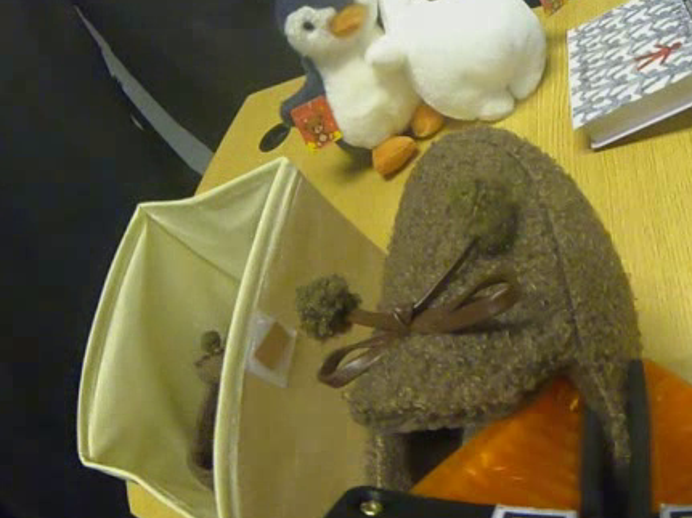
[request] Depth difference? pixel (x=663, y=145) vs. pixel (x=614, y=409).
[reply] 0.253 m
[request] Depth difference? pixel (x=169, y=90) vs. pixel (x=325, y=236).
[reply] 0.734 m
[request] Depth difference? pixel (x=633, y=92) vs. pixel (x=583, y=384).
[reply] 0.232 m
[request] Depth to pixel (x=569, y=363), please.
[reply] 0.125 m
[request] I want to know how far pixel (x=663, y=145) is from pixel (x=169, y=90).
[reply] 1.034 m
